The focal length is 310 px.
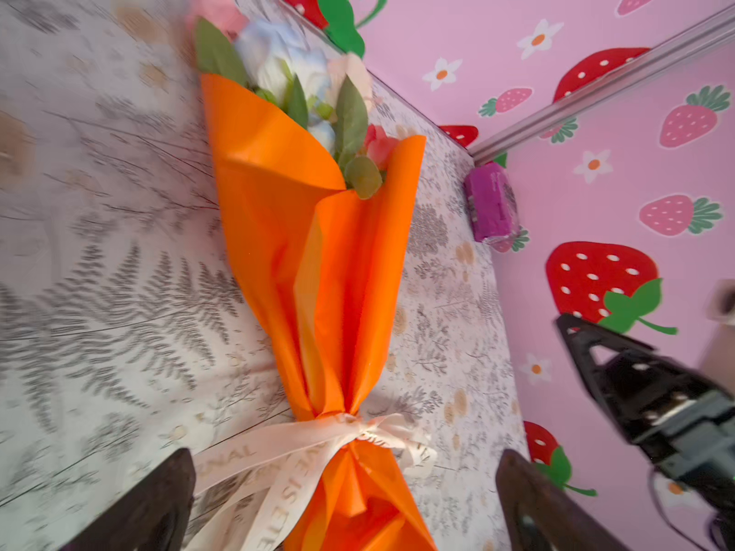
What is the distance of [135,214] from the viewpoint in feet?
0.659

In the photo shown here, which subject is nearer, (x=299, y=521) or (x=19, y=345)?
(x=19, y=345)

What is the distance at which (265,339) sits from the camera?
0.252m

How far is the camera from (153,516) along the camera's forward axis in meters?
0.067

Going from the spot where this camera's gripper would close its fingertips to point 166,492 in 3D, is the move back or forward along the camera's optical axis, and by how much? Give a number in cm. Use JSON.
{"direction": "back", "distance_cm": 1.8}

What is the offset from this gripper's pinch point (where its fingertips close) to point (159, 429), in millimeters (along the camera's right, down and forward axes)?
(-126, 38, 92)

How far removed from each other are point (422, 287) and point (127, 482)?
0.378 meters

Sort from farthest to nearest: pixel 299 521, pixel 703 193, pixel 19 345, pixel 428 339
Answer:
pixel 703 193, pixel 428 339, pixel 299 521, pixel 19 345

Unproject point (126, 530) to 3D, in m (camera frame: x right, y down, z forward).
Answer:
(-0.051, 0.051, 0.059)

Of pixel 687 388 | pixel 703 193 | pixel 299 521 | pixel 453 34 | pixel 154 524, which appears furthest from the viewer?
pixel 703 193

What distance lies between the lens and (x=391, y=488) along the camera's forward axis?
230mm

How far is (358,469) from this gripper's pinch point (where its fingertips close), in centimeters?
15.9

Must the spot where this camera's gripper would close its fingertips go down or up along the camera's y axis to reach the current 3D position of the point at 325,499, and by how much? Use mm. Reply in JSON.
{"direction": "down", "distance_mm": 86}

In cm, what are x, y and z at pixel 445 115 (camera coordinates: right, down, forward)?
(15.4, -30.0, 64.8)

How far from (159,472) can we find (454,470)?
1.428ft

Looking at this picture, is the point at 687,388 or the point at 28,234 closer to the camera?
the point at 28,234

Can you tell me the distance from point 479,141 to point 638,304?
44.2 centimetres

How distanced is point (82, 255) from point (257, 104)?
5.72 inches

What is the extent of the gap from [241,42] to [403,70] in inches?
14.28

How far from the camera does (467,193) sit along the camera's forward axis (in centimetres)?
64.8

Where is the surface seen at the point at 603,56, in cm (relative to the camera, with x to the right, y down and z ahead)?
(40.8, -35.5, 58.3)

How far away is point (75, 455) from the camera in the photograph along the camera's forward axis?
153 mm

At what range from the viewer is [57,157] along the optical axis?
6.93 inches

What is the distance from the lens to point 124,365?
178 mm

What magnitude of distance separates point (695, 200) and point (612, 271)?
14.9cm

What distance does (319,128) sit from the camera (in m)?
0.281

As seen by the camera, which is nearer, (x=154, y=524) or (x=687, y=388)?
(x=154, y=524)
